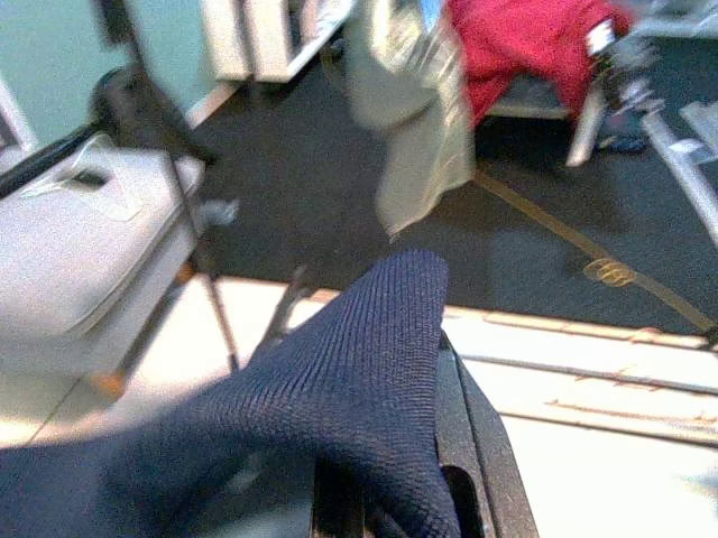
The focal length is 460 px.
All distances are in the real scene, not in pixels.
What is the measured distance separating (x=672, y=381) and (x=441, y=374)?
1109 mm

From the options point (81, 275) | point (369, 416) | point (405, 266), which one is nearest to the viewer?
point (369, 416)

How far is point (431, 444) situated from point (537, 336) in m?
1.083

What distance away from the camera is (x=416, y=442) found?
0.063m

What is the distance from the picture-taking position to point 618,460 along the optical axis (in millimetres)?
863

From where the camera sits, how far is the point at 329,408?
62mm

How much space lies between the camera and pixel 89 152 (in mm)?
1066

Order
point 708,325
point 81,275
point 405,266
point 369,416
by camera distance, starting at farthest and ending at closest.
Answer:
point 708,325
point 81,275
point 405,266
point 369,416

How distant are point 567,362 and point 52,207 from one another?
1.134m

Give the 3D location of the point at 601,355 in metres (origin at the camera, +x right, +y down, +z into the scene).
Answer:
(0.545, 0.208, 1.012)

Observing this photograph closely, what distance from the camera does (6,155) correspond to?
3.456ft

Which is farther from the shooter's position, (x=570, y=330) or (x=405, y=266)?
(x=570, y=330)

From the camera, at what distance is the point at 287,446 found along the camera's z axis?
2.46 inches

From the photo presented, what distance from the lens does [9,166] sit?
101.5 cm

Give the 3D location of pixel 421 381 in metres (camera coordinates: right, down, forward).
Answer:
(0.010, 0.019, 0.072)

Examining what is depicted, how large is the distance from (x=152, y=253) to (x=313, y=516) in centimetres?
94.4

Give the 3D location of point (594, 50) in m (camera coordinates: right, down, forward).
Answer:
(0.640, -0.579, 1.227)

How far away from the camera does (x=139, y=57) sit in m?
0.497

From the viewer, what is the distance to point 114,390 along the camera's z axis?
973 millimetres

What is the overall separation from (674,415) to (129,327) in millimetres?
1111

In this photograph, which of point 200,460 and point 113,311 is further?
point 113,311

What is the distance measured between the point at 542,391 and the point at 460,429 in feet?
3.256

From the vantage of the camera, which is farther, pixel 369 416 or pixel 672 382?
pixel 672 382
